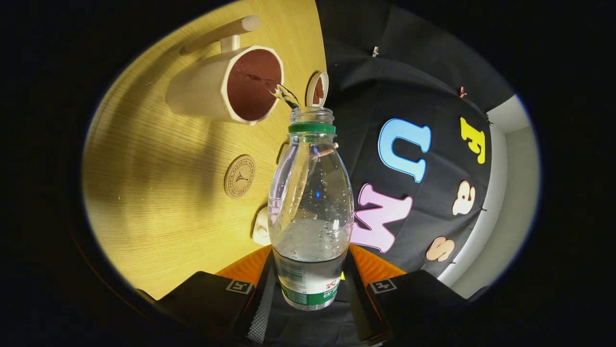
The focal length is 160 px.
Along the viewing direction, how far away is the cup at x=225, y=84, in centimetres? 6 cm or so.
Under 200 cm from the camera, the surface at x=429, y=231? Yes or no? yes
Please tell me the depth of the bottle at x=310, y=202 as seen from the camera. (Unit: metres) Its depth is about 0.09 m.
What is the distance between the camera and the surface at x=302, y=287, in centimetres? The depth is 10 cm.
